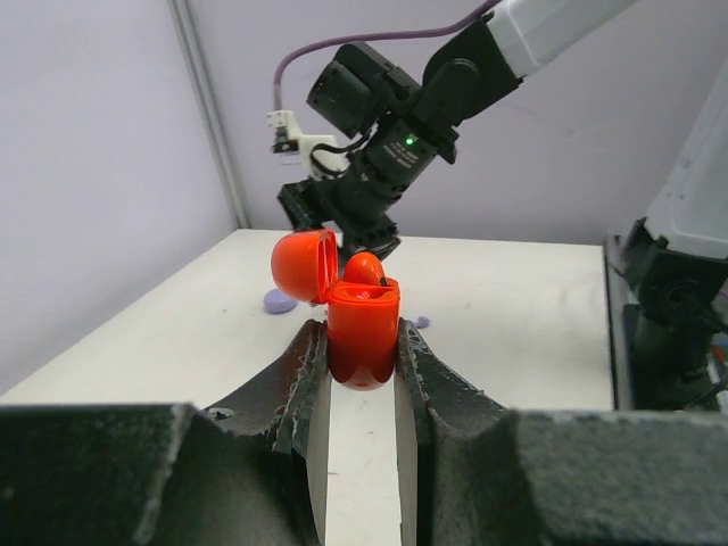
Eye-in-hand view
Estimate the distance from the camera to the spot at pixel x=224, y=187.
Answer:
37.2 inches.
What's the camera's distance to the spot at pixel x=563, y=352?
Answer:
19.6 inches.
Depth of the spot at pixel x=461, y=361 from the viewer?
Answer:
20.0 inches.
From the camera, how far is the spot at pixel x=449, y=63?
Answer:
13.4 inches.
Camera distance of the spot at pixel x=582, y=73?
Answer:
24.6 inches.
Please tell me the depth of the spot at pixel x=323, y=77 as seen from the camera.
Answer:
14.6 inches.
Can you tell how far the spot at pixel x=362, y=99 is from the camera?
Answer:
14.6 inches.
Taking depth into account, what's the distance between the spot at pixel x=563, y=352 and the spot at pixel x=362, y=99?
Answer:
13.7 inches.
